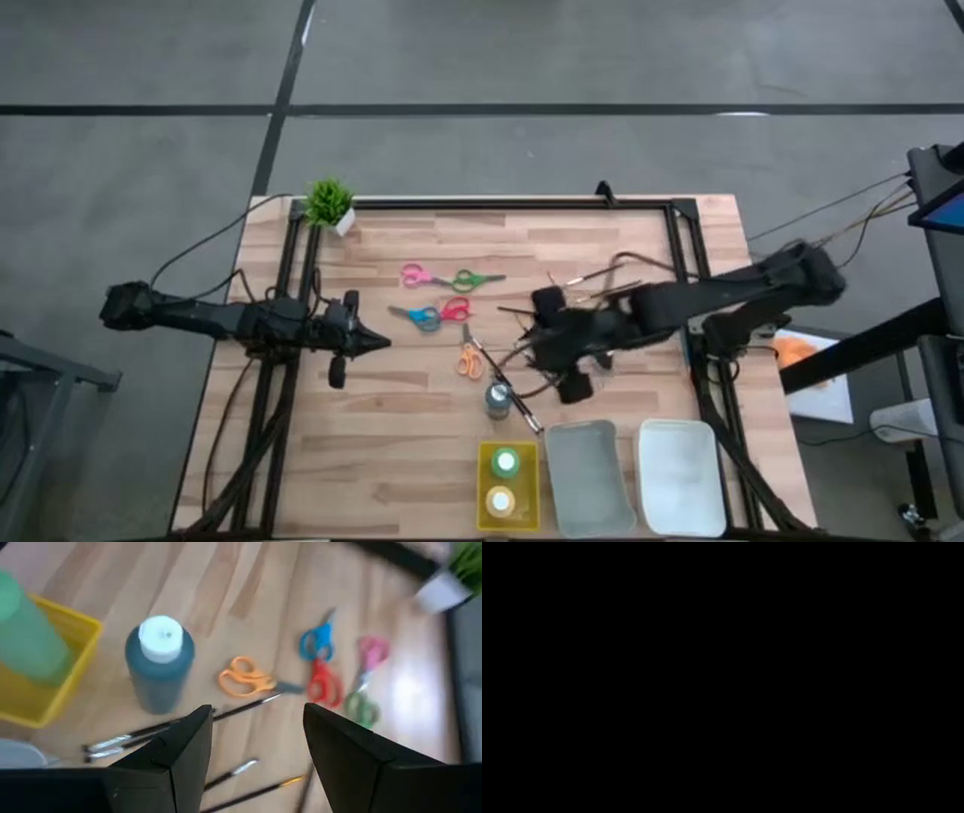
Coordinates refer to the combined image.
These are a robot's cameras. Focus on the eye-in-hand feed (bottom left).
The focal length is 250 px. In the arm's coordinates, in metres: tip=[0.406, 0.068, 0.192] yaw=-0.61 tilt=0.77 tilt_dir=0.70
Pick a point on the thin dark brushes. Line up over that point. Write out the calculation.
Thin dark brushes: pixel (150, 729)
Spot straight below the gripper: (209, 754)
Gap right in the image ≈ -0.070 m
Gap up in the image ≈ 0.027 m
Image right, in the arm's axes = (cos(yaw), sin(yaw)) = (cos(-0.61), sin(-0.61)) = (0.820, -0.573)
Image up, in the arm's axes = (-sin(yaw), cos(yaw)) = (0.573, 0.820)
Move = gap right × image right + gap up × image up = -0.070 × (0.820, -0.573) + 0.027 × (0.573, 0.820) = (-0.042, 0.062) m
New position = tip + move = (0.406, 0.068) + (-0.042, 0.062) = (0.364, 0.130) m
Length of the move = √((-0.042)² + 0.062²) = 0.075 m
Already lined up (within 0.02 m)? 0.075 ≥ 0.02, so no
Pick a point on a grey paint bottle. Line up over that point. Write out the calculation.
Grey paint bottle: pixel (159, 663)
Spot straight below the gripper: (209, 754)
Gap right in the image ≈ -0.054 m
Gap up in the image ≈ 0.048 m
Image right, in the arm's axes = (cos(yaw), sin(yaw)) = (cos(-0.61), sin(-0.61)) = (0.820, -0.573)
Image up, in the arm's axes = (-sin(yaw), cos(yaw)) = (0.573, 0.820)
Move = gap right × image right + gap up × image up = -0.054 × (0.820, -0.573) + 0.048 × (0.573, 0.820) = (-0.017, 0.070) m
New position = tip + move = (0.406, 0.068) + (-0.017, 0.070) = (0.389, 0.138) m
Length of the move = √((-0.017)² + 0.070²) = 0.072 m
Already lined up (within 0.02 m)? 0.072 ≥ 0.02, so no
